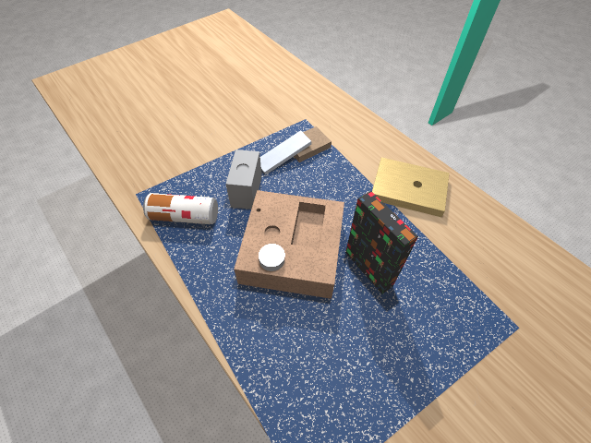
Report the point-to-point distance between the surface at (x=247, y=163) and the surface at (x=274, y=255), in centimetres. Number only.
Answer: 22
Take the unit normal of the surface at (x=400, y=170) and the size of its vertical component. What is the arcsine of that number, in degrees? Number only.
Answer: 90
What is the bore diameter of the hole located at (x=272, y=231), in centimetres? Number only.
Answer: 3
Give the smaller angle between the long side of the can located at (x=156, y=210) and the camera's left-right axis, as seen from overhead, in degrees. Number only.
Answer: 5
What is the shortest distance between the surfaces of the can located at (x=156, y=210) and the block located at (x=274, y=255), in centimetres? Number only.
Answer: 8
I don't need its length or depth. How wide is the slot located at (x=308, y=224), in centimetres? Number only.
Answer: 5
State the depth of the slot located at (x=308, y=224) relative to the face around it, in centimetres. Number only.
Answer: 3
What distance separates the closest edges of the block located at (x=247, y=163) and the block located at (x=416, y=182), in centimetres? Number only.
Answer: 24
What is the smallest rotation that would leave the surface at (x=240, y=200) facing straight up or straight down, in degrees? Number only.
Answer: 90
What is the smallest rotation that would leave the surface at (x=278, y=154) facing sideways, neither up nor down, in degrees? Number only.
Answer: 77
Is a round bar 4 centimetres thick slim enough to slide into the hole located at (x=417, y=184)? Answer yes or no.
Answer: no
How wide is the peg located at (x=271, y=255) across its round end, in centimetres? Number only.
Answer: 4
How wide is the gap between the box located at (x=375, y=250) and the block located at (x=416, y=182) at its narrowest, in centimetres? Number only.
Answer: 12
